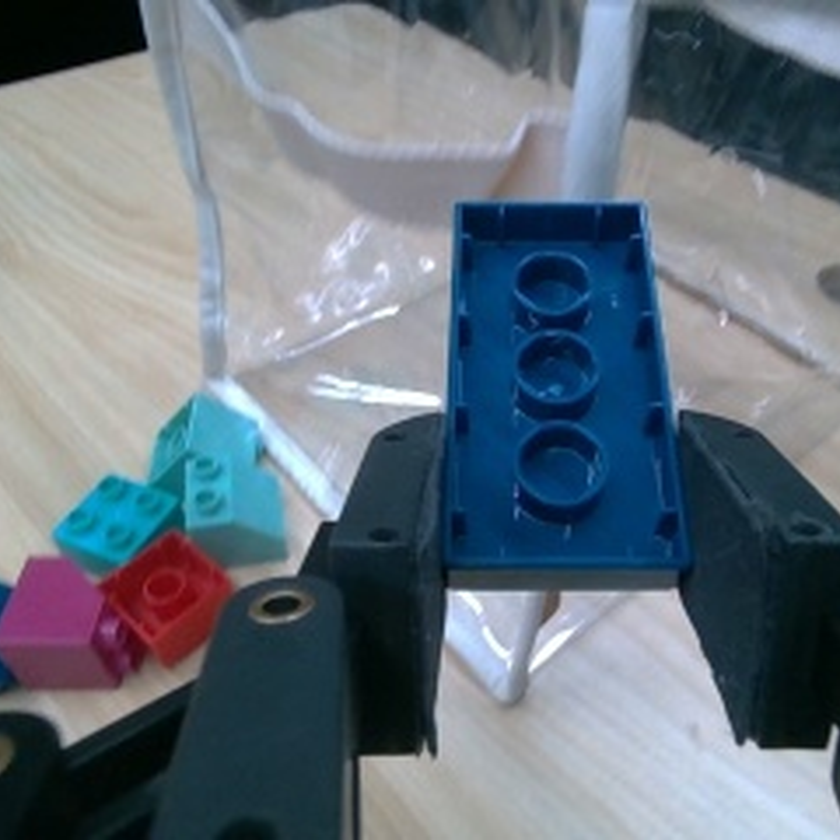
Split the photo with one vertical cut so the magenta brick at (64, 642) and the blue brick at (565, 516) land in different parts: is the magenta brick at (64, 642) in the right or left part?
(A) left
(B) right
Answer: A
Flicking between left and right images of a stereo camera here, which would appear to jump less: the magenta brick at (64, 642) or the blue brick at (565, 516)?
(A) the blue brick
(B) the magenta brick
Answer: B
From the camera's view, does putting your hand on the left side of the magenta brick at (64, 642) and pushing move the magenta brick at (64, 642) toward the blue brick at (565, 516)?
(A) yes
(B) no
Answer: A
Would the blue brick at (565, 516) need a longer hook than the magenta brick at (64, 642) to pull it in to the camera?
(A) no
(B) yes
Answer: A
